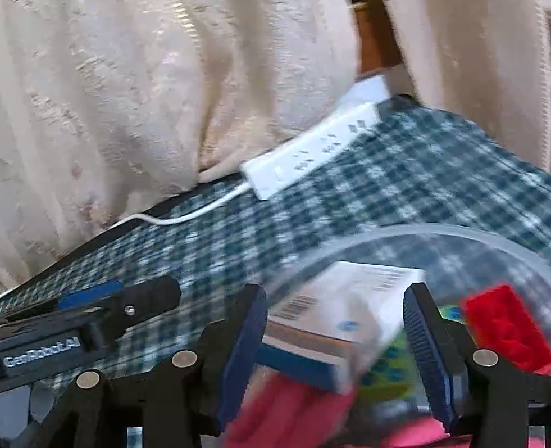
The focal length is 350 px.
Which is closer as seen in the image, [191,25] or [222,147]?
[191,25]

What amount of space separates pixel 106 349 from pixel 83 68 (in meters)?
0.34

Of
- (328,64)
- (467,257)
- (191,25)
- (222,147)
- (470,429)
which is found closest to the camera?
(470,429)

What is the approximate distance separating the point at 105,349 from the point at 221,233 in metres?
0.28

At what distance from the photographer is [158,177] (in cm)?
46.5

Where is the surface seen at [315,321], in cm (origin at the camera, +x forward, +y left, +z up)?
(17.7, -2.0, -5.2)

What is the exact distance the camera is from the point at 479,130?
1.158 ft

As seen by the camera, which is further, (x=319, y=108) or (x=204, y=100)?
(x=204, y=100)

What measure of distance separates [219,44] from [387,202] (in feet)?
0.99

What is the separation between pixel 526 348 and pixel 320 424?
113 millimetres

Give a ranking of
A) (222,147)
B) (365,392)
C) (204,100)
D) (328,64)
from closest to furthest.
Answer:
(365,392) → (328,64) → (204,100) → (222,147)

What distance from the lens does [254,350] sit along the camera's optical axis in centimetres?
10.4

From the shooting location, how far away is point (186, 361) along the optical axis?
0.08 meters

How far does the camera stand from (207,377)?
0.08 metres

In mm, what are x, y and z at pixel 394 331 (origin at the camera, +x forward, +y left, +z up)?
(177, -64, -60)

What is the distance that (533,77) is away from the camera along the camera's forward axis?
0.33 m

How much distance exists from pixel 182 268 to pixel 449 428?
34.7cm

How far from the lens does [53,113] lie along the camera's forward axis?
424mm

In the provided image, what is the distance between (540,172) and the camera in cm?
24.4

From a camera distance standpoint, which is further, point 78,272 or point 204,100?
point 78,272

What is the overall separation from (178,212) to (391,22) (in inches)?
15.83

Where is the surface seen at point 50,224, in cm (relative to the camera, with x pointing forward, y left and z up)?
(52.7, 40.7, -0.7)

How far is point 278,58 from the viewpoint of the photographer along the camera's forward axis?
12.85 inches
